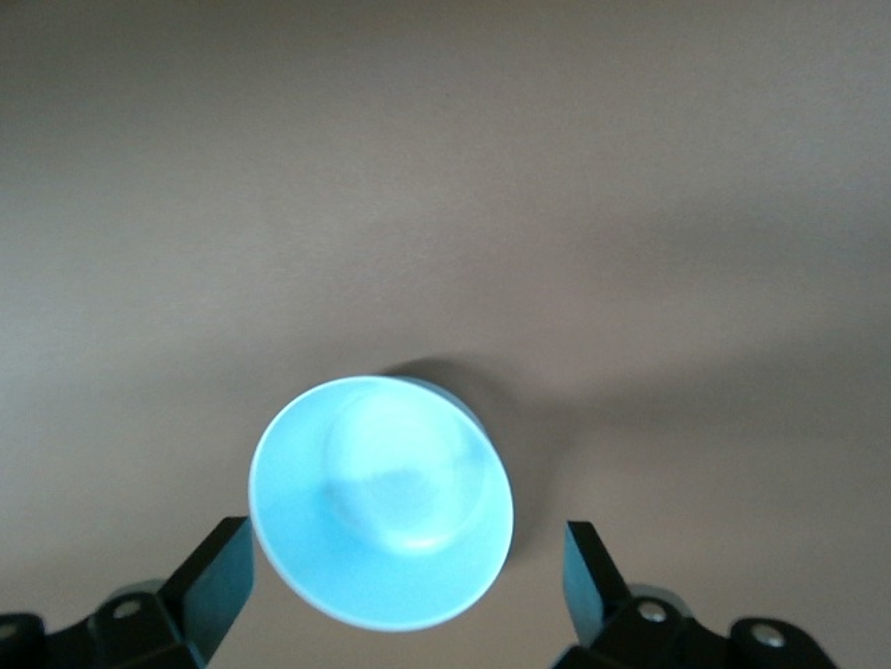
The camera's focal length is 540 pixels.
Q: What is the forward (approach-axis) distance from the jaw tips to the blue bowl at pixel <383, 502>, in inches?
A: 4.5
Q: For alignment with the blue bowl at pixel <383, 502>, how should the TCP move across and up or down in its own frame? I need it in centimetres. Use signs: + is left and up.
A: [+2.2, -4.0]
